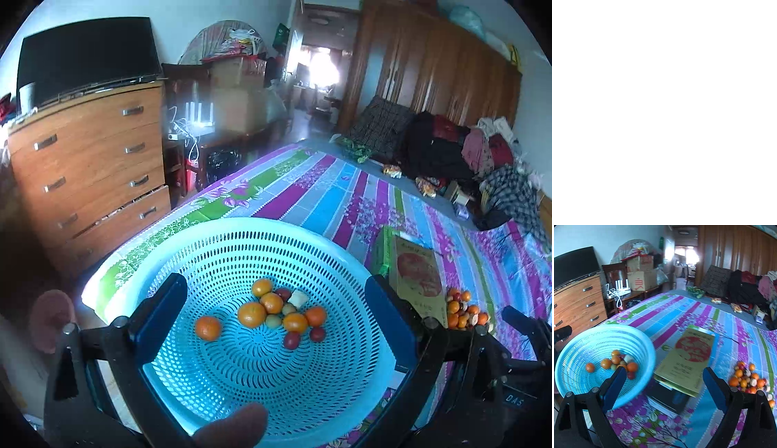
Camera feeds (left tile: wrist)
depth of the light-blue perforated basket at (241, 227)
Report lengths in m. 0.351 meters
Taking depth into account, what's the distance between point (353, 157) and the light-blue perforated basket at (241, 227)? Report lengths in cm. 98.4 centimeters
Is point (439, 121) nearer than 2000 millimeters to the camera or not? yes
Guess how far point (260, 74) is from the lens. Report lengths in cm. 145.0 centimeters
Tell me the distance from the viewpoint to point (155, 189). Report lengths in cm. 104.4 centimeters
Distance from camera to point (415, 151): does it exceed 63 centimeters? yes
